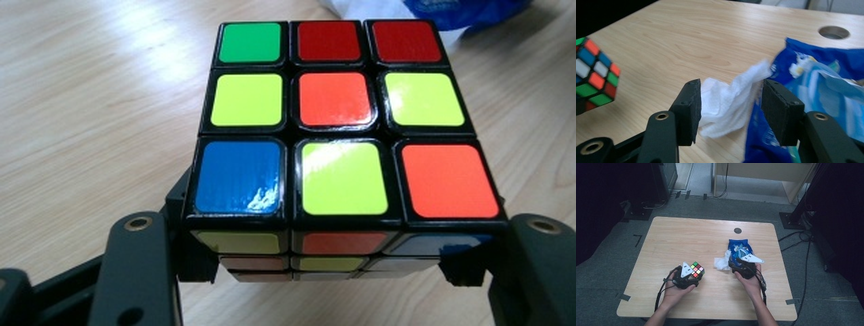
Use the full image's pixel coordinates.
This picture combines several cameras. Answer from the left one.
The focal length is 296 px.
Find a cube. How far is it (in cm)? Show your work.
Location: (340, 128)
Endpoints: (195, 153), (481, 148)
Span in pixels = √((481 - 195)² + (153 - 148)²) = 286 px
Real span ≈ 6.4 cm
Distance = focal length · real span / span in pixels = 296 · 6.4 / 286 = 6.6 cm
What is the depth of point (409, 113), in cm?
7.1
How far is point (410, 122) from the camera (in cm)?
6.9
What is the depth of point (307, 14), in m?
0.263
